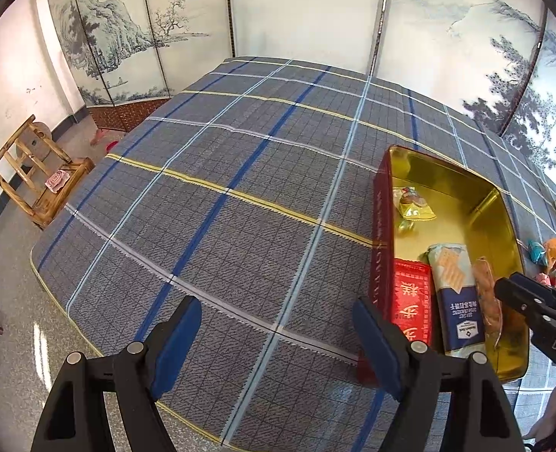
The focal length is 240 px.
Between the spot at (230, 350) and the spot at (401, 134), the more distant from the lens is the spot at (401, 134).
A straight line from the spot at (401, 134) to the spot at (409, 298) would be 28.0 cm long.
Between the spot at (229, 202) and the spot at (159, 266), the distance is 9.7 cm.
The image puts the spot at (141, 201) at a depth of 24.8 cm.
The distance from the camera to the spot at (409, 298) is 17.0 cm.
From where the picture was taken, the spot at (159, 266) is about 20.2 cm away.
The camera sees the spot at (235, 197) at a depth of 24.7 cm.
